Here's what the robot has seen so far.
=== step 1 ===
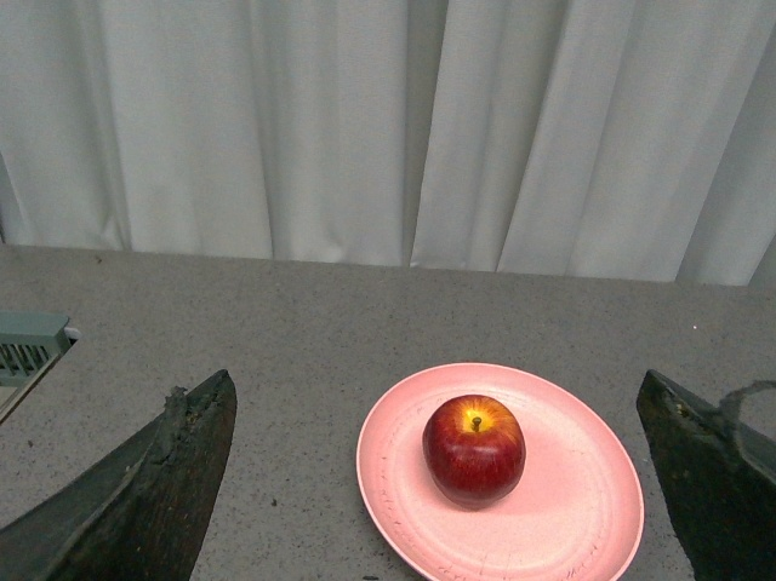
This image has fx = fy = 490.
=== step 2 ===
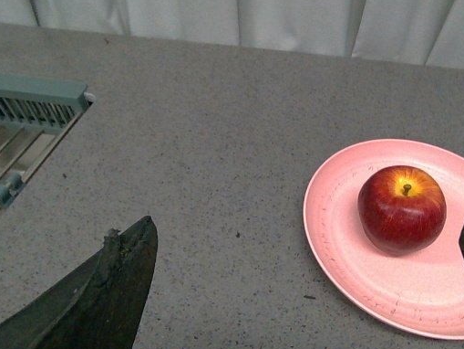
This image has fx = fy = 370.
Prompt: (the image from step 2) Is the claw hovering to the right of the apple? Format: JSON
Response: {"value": false}

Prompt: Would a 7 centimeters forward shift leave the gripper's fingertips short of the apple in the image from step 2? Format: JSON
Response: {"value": true}

